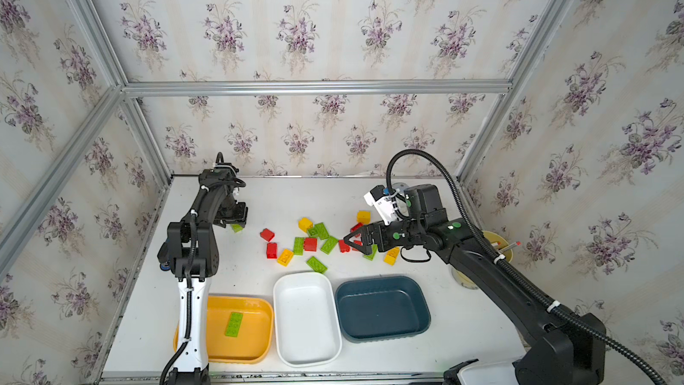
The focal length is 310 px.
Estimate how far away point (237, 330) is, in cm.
84.7
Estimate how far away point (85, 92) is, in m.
0.830
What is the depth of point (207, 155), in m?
1.210
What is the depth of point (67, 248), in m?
0.763
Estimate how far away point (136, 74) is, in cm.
100.9
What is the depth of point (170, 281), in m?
0.679
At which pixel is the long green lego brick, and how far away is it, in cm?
(235, 319), 86.7 cm
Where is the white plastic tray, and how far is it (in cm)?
(308, 330), 85.6 cm
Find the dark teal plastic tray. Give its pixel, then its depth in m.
(376, 308), 0.916 m
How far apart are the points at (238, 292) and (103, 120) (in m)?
0.606
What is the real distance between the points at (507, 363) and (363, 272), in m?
0.485
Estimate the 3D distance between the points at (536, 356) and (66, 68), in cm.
110.2
